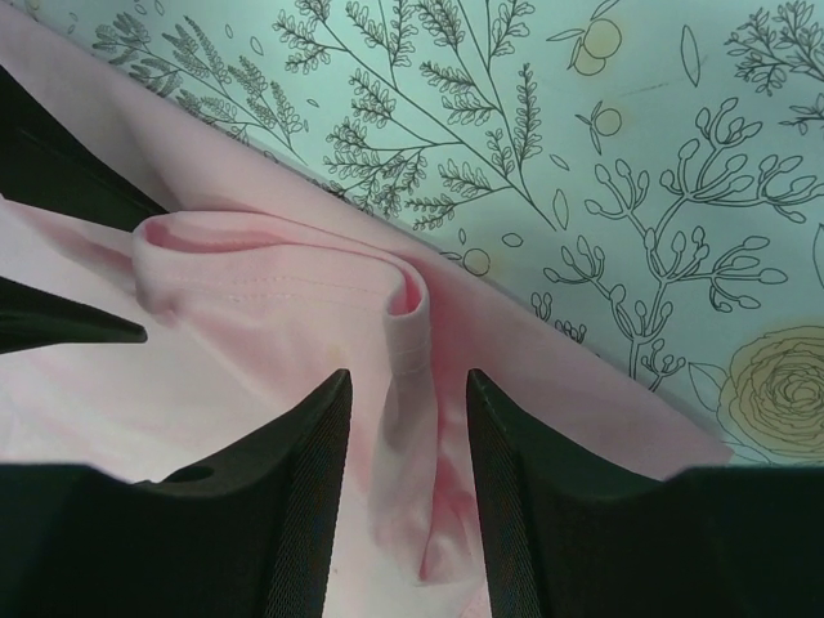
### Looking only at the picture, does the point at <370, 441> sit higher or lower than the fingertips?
In the picture, the point at <370, 441> appears lower than the fingertips.

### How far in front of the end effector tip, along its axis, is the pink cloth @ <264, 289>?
2 in along the approach axis.

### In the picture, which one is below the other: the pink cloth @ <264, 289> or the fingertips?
The fingertips appear below the pink cloth @ <264, 289> in the picture.

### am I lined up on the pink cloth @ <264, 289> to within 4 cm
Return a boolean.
false

